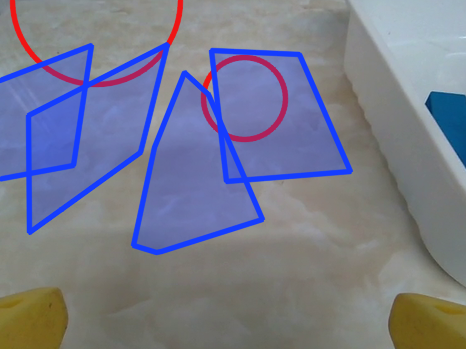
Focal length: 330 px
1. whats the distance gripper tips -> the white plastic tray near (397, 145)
14.1 cm.
